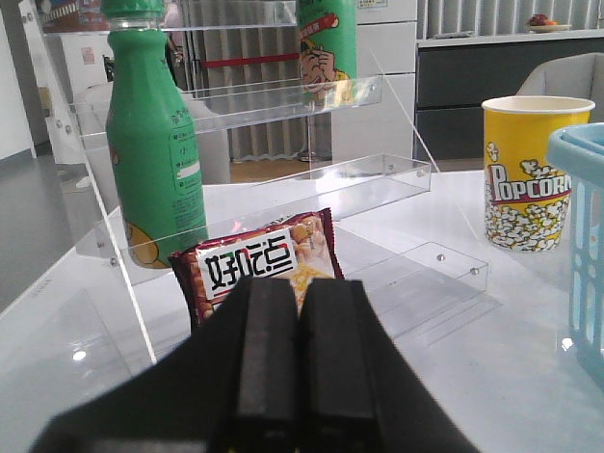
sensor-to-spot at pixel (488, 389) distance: 379 mm
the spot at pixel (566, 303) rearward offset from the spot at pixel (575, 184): 140 mm
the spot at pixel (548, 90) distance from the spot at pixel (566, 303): 1291 mm
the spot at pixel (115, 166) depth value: 359 mm
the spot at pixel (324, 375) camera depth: 78 mm
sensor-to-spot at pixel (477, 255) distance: 589 mm
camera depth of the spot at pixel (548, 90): 1535 mm
